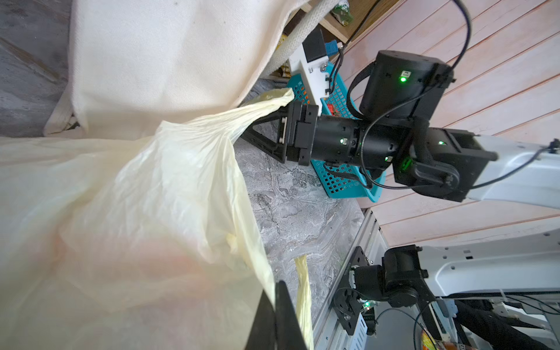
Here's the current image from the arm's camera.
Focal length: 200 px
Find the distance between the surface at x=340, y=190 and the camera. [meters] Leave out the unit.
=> 0.47
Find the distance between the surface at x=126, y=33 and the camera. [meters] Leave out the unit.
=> 0.12
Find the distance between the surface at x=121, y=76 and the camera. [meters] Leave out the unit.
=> 0.15
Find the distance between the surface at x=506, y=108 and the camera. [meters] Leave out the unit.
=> 0.47
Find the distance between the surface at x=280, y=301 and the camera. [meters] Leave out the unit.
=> 0.08
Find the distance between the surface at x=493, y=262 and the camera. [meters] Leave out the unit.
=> 0.28
